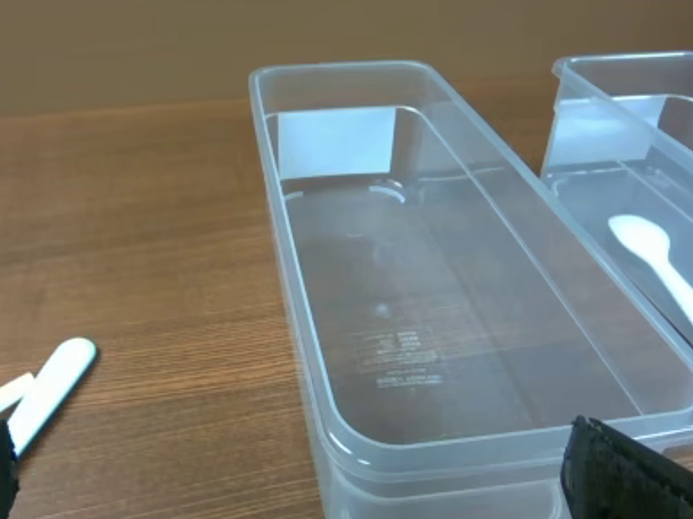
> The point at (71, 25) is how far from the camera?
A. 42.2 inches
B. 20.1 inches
B
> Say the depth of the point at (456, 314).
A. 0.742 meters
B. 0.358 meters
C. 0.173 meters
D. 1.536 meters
B
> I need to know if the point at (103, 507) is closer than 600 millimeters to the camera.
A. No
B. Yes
B
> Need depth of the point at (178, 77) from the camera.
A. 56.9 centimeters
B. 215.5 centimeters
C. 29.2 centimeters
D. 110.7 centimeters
A
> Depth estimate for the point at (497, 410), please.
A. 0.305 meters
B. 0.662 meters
A
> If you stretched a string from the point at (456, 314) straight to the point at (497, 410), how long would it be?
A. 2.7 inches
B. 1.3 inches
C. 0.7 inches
A
